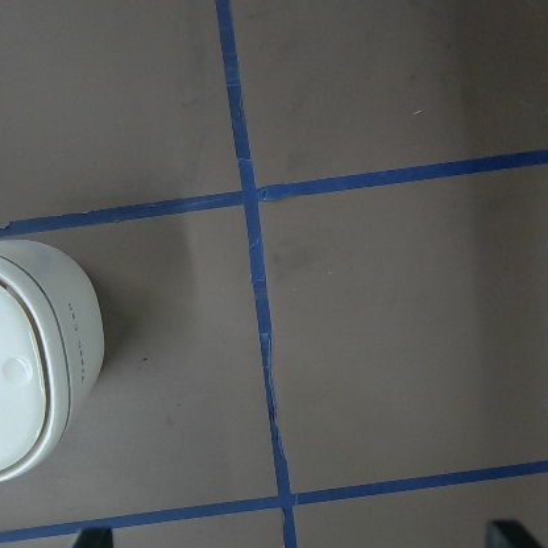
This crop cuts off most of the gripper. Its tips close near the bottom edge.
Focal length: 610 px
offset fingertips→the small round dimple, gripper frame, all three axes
Left by 13.4 cm, up by 1.5 cm and forward by 16.0 cm
